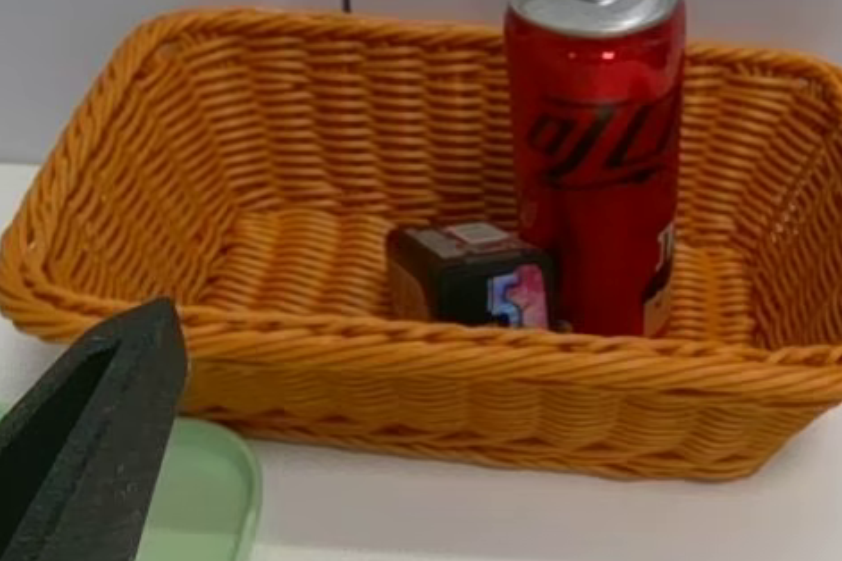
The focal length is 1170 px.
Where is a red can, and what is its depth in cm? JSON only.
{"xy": [596, 13], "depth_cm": 34.5}
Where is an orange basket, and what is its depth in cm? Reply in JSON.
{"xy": [277, 133], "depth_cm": 49.5}
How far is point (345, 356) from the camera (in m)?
0.34
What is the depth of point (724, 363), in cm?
34.3
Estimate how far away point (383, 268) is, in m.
0.48
